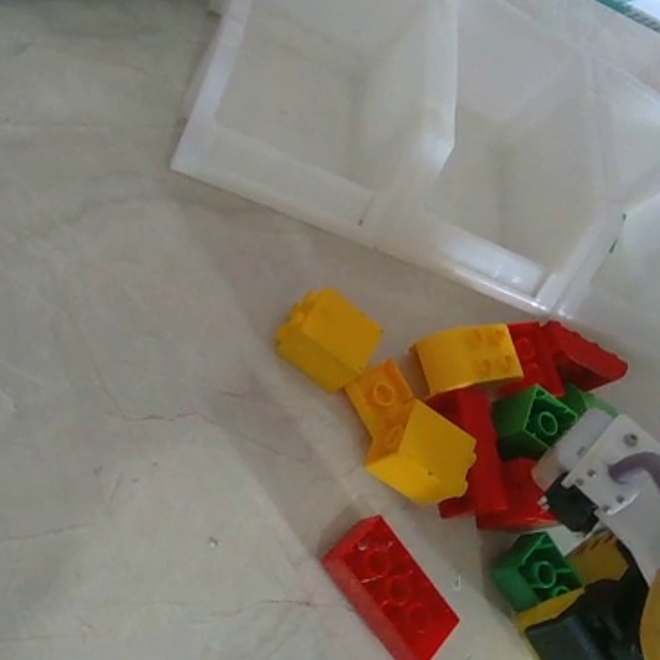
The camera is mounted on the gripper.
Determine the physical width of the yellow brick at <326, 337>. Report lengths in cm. Approximately 4.6 centimetres.
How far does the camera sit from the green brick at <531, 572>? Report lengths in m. About 0.360 metres from the camera.
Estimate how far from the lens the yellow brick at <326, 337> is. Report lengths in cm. 34.9 centimetres.
